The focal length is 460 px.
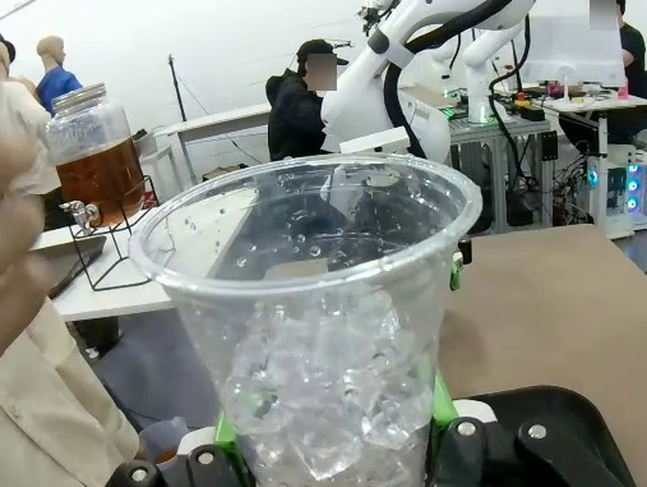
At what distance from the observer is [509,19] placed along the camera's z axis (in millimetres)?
478

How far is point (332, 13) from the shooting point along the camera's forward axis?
3.504 meters

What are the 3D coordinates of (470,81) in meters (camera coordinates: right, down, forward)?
(0.746, -0.835, 2.180)

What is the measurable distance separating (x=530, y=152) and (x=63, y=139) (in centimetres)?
221.1

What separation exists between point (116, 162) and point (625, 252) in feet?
8.891

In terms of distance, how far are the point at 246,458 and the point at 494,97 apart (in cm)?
268.8

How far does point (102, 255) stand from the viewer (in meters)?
0.987

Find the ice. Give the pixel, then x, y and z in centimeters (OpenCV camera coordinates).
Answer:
(320, 377), at (-0.1, 2.6, 8.7)

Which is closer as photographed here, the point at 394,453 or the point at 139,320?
the point at 394,453

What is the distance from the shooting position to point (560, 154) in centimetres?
256.3

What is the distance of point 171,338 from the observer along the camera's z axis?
88.62 inches

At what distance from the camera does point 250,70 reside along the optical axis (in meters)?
3.680

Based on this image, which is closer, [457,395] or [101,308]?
[457,395]

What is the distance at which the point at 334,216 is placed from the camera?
0.467 feet

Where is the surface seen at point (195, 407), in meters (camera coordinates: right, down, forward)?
(-0.520, 0.658, 1.737)

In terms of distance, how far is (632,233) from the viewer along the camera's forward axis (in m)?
2.505

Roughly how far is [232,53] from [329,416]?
3951 mm

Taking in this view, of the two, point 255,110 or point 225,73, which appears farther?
point 225,73
